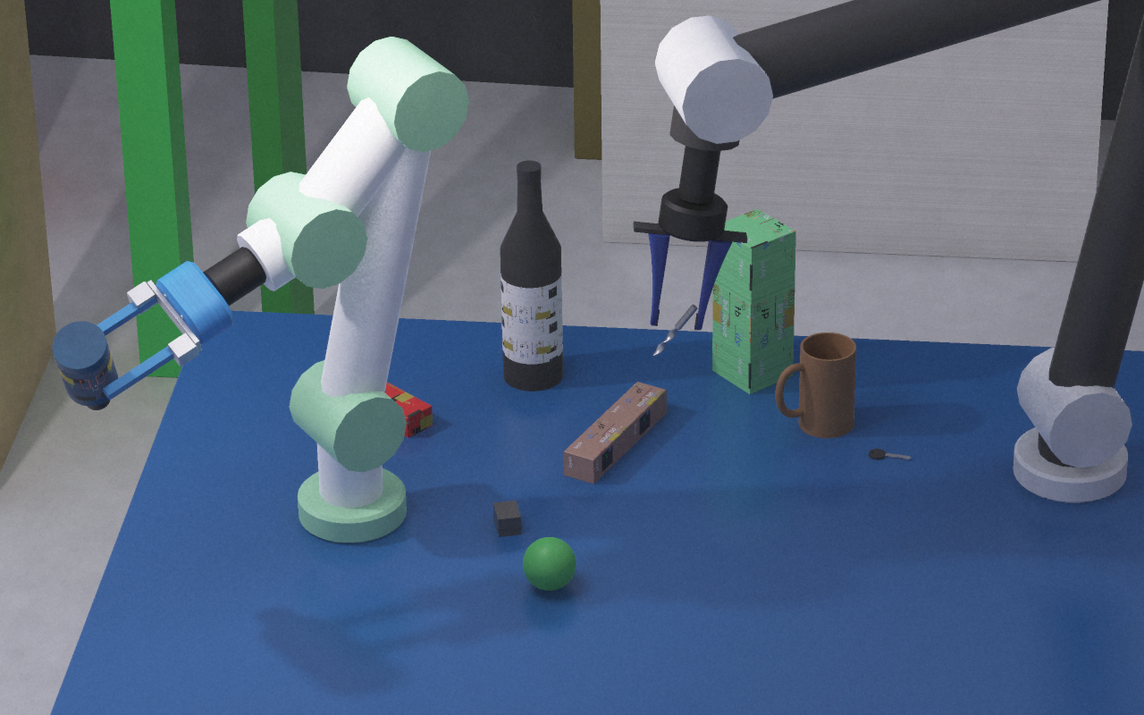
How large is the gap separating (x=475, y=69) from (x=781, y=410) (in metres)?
2.72

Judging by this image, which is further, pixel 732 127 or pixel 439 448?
pixel 439 448

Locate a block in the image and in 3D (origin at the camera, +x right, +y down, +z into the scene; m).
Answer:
[507,518], at (-0.077, 0.191, 4.522)

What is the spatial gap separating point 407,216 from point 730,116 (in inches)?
16.05

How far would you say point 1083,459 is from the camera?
455.8cm

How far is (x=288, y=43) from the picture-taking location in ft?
20.04

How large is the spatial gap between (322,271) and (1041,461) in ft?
3.02

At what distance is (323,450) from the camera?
4.50 metres

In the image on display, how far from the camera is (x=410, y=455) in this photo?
469.0cm

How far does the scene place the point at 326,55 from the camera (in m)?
7.34

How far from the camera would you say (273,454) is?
184.88 inches

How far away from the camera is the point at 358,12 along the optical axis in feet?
23.90

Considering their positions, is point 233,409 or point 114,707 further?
point 233,409

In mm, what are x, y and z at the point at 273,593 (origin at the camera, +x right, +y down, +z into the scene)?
(-346, 274, 4437)

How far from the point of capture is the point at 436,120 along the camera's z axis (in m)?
4.32

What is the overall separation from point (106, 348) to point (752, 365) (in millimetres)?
932

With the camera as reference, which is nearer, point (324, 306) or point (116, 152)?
point (324, 306)

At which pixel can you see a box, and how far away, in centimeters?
(615, 433), 466.2 centimeters

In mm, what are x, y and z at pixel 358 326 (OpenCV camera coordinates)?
(-246, -36, 4419)
